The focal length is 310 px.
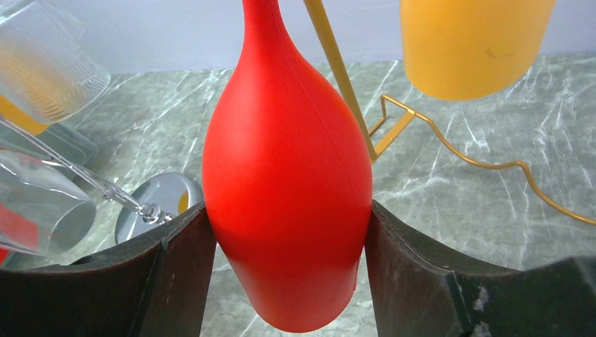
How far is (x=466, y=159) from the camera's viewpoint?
0.344 m

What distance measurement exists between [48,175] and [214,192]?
0.719 ft

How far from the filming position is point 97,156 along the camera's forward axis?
607 millimetres

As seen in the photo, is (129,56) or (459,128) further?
(129,56)

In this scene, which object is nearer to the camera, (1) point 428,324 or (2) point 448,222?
(1) point 428,324

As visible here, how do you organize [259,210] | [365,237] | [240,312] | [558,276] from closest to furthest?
[558,276] < [259,210] < [365,237] < [240,312]

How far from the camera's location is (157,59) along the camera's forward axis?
0.664 meters

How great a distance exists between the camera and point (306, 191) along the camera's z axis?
0.313 ft

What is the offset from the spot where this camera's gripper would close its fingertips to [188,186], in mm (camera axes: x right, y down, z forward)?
(-172, 11, 319)

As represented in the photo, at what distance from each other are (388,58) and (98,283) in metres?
0.485

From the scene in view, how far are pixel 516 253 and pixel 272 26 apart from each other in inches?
12.74

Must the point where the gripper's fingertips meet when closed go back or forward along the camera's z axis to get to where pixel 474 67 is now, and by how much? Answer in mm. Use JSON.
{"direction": "forward", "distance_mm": 23}

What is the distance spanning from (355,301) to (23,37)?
356 millimetres

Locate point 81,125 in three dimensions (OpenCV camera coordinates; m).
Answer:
(-0.506, -0.095, 0.689)

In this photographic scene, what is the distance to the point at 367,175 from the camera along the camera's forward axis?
11.0 cm

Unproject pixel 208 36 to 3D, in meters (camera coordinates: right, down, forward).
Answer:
(-0.175, -0.240, 0.558)

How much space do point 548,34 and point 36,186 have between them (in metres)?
0.549

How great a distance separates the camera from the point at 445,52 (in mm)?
171

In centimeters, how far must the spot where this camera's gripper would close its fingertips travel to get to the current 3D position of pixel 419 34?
12.2

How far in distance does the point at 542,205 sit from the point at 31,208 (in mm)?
452

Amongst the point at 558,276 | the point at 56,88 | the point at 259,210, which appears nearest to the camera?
the point at 558,276

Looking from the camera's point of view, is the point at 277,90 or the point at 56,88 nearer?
the point at 277,90

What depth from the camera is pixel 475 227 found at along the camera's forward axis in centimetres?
31.5

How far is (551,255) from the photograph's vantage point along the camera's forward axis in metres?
0.282

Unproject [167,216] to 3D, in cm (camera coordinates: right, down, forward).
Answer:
(-20.6, 7.5, 46.0)

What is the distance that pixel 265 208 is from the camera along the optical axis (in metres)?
0.096

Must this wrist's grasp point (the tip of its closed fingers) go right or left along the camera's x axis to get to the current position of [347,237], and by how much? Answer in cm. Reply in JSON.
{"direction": "right", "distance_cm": 2.2}
